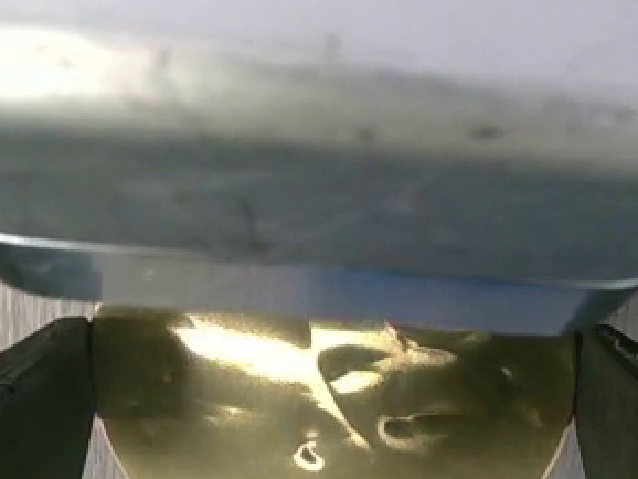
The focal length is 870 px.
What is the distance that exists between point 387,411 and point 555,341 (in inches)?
1.18

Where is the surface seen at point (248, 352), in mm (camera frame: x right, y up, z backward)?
(-11, -18, -142)

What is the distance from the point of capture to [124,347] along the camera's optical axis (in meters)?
0.14

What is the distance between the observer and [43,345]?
129 mm

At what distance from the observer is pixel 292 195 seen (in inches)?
1.60

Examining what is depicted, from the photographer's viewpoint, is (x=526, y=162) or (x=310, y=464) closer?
(x=526, y=162)

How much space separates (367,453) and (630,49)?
119 millimetres

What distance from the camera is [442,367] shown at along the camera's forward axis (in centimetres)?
14.1

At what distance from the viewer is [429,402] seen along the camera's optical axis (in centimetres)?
14.2

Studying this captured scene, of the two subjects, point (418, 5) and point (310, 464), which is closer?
point (418, 5)

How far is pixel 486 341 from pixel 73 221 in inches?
4.05

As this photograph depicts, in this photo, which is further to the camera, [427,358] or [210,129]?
[427,358]

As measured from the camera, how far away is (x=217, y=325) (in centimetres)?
14.2

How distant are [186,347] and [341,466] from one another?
1.29 inches

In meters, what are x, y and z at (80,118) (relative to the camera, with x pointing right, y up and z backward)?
(-0.010, 0.005, -0.036)

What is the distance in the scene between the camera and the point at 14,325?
0.723ft

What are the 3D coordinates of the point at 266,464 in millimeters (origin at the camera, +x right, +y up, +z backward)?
(-9, -38, -146)

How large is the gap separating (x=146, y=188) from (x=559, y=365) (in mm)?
113

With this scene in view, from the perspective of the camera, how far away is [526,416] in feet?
0.47

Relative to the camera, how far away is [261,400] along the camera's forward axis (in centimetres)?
14.4

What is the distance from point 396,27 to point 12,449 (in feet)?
0.31
